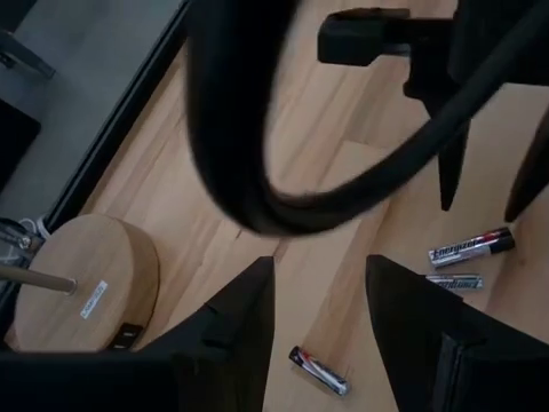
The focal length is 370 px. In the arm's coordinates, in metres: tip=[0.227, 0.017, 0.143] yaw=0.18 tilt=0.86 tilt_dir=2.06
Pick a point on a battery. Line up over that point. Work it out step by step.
Battery: pixel (493, 242)
Going straight down, the gripper lands at: (377, 336)
Error right in the image ≈ 0.077 m
Error up in the image ≈ 0.051 m
Image right, in the arm's axes = (cos(yaw), sin(yaw)) = (cos(0.18), sin(0.18)) = (0.984, 0.179)
Image up, in the arm's axes = (-sin(yaw), cos(yaw)) = (-0.179, 0.984)
Move = error right * image right + error up * image up = 0.077 * (0.984, 0.179) + 0.051 * (-0.179, 0.984) = (0.067, 0.064) m
New position = tip + move = (0.227, 0.017) + (0.067, 0.064) = (0.294, 0.081) m
Length of the move = sqrt(0.067^2 + 0.064^2) = 0.093 m
Lined up before the move (within 0.02 m)? 0.093 >= 0.02, so no
